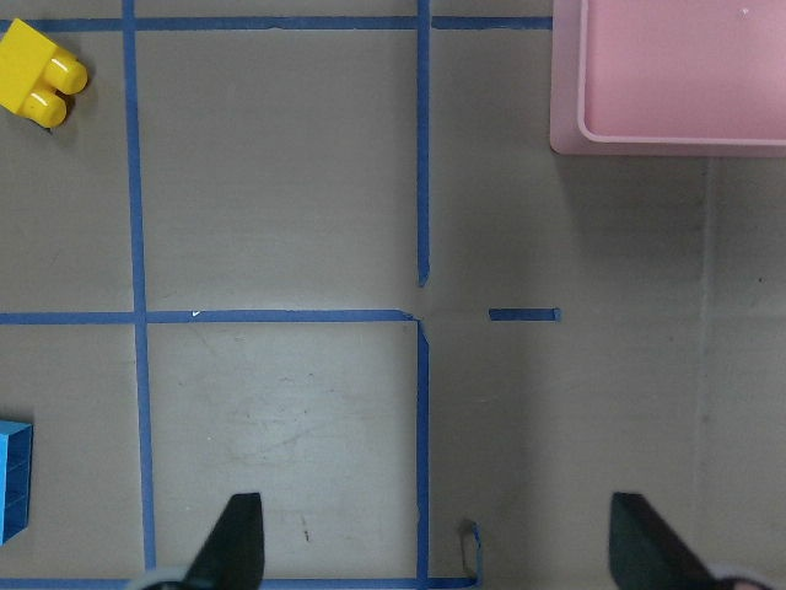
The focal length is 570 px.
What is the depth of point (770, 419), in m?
0.49
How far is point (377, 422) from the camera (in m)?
0.49
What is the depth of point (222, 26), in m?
0.46
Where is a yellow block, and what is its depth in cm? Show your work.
Position in the image: (39, 74)
Endpoints: (11, 112), (55, 43)
Size in the image = √((55 − 11)² + (112 − 43)²) = 82 px
Actual size ≈ 6.3 cm
Distance = focal length × actual size / size in the image = 570 × 6.3 / 82 = 43.8 cm
